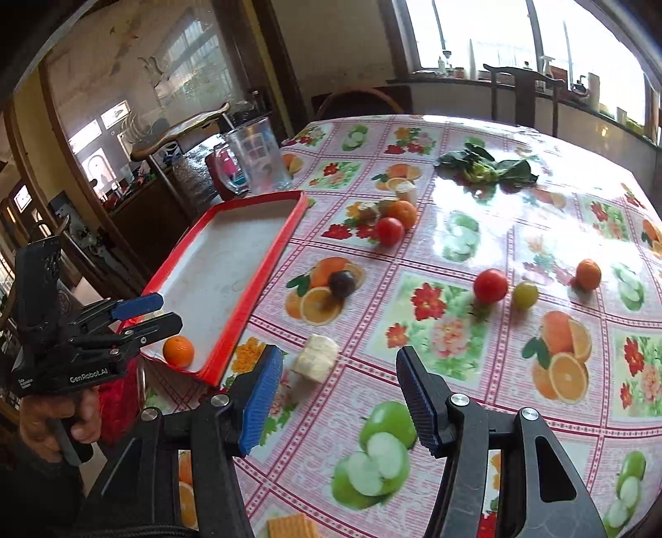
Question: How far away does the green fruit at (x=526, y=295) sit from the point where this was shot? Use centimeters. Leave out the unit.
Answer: 18.1

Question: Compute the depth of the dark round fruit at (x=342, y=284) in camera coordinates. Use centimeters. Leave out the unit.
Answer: 24.0

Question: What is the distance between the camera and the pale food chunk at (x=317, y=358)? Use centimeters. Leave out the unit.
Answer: 18.6

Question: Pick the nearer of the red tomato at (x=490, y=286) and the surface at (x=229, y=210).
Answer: red tomato at (x=490, y=286)

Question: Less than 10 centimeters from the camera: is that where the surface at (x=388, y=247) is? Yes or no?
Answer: no

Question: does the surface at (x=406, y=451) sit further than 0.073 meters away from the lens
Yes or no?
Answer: yes

